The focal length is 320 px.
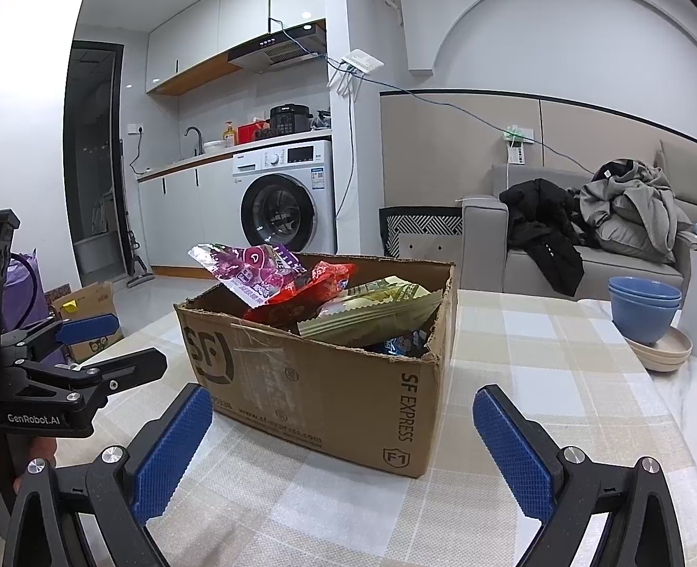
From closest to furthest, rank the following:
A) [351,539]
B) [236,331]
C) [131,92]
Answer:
[351,539]
[236,331]
[131,92]

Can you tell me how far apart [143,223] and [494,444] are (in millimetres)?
3106

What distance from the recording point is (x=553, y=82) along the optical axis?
1.509 meters

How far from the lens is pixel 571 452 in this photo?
0.060 meters

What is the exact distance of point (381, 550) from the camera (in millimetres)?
141

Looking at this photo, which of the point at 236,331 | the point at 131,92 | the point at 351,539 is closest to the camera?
the point at 351,539

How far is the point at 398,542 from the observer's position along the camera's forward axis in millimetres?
145

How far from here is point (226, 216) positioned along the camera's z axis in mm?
2050

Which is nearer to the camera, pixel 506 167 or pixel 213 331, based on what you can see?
pixel 213 331

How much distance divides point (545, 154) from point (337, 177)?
1.362 metres

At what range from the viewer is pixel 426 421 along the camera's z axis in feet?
0.566

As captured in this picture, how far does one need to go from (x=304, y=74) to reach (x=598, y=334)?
244.4cm

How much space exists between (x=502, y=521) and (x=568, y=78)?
249.6cm

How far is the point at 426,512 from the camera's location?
16.5 centimetres

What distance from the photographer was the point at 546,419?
0.756 ft

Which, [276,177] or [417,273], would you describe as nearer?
[417,273]

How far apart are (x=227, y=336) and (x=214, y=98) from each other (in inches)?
115.75

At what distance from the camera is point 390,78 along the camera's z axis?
1887 mm

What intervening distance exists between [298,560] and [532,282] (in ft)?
4.615

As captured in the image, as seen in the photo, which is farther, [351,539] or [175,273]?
[175,273]

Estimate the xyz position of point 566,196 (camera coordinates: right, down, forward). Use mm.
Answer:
(1102, -454, 1292)

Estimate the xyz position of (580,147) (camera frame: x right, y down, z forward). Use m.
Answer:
(1.515, -0.910, 1.530)

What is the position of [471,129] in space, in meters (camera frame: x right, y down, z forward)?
(0.802, -1.006, 1.793)
